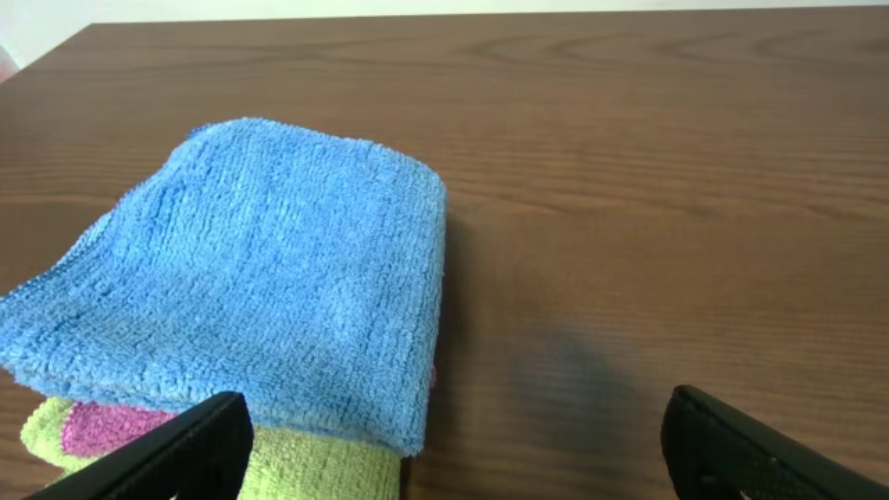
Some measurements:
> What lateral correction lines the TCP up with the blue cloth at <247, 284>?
left 7.3 centimetres
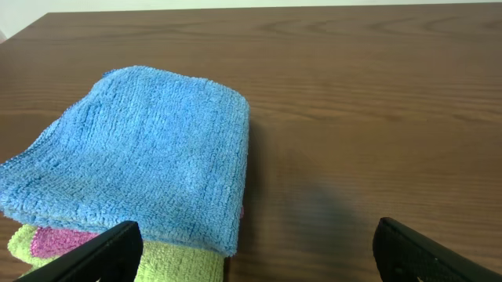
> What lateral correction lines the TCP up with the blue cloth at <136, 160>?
left 7.5 centimetres
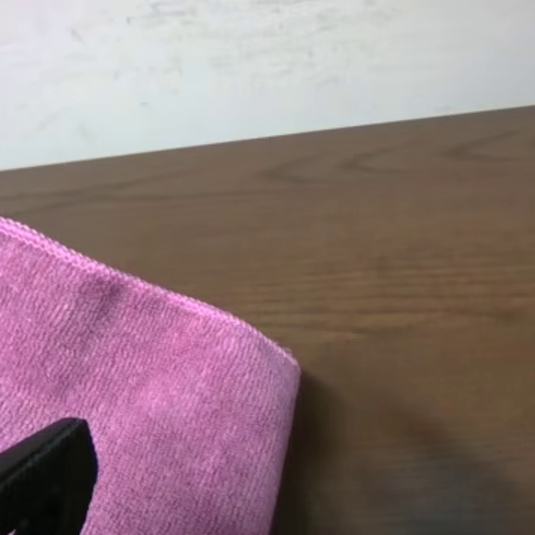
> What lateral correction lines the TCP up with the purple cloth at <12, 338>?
left 10.4 centimetres
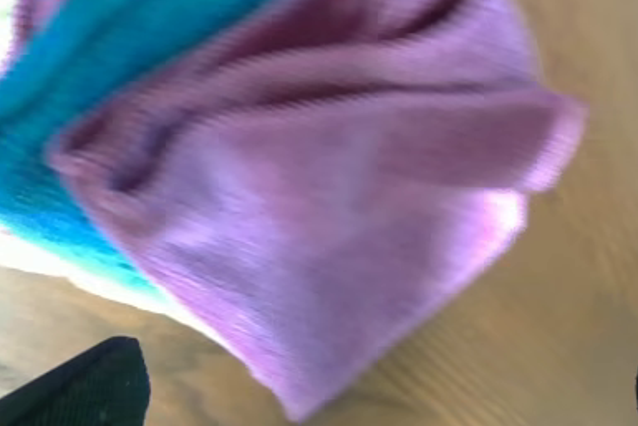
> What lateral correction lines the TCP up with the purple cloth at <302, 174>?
left 2.1 centimetres
